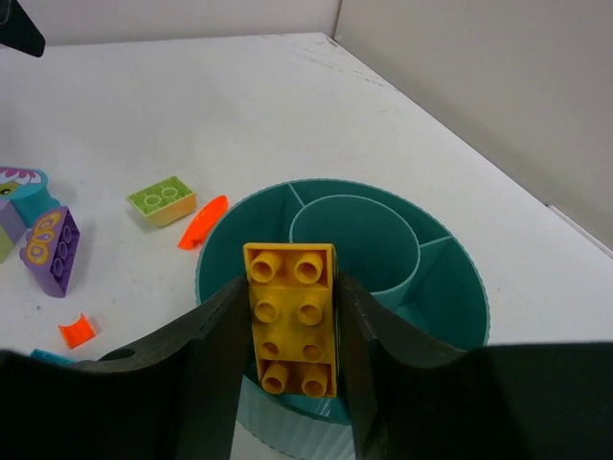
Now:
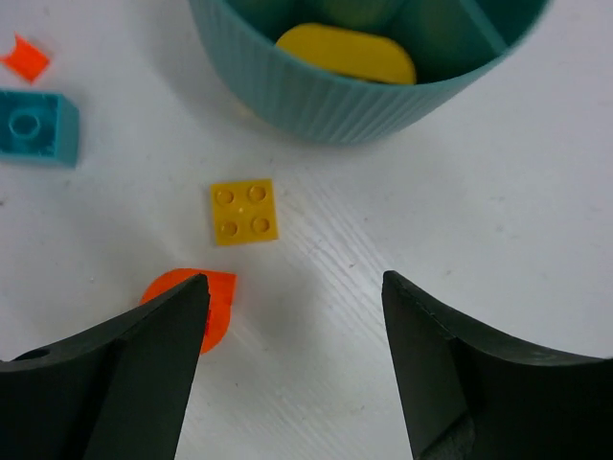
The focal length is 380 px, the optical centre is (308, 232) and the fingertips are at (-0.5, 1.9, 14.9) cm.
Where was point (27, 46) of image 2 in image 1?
[85, 322]
